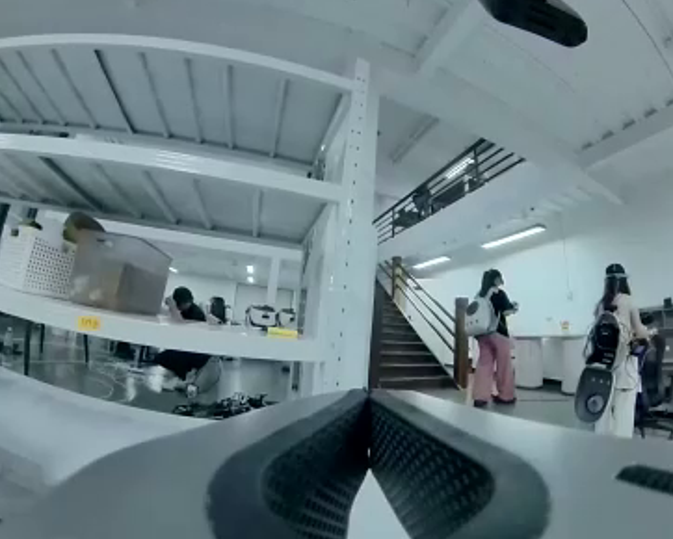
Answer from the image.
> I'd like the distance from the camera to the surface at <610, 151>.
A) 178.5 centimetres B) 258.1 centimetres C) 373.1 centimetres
A
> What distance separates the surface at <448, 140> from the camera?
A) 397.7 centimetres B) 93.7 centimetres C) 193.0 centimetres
A
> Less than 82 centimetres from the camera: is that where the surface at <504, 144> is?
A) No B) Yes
A
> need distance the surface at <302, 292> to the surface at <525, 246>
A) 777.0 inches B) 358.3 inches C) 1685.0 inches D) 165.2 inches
D
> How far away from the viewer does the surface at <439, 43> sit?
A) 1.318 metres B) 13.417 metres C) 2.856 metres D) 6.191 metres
A
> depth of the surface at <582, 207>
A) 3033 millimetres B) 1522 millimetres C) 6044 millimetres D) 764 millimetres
A
